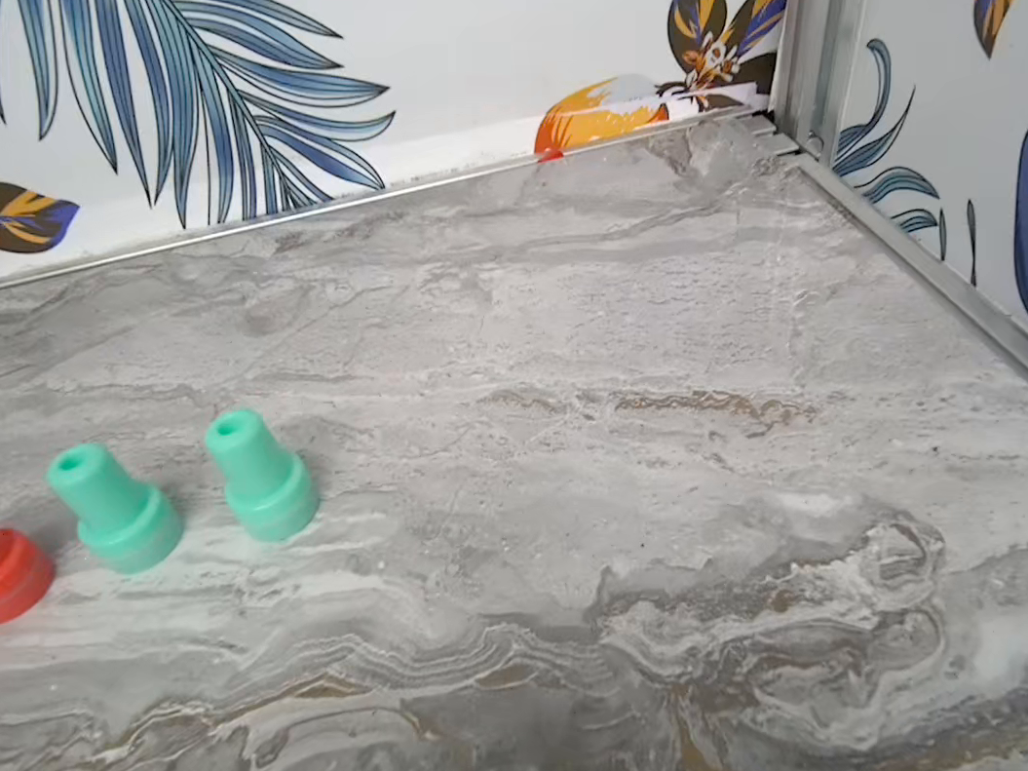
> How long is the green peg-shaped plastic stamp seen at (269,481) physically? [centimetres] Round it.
~4 cm
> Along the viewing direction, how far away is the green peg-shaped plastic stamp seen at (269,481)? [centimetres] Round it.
~21 cm
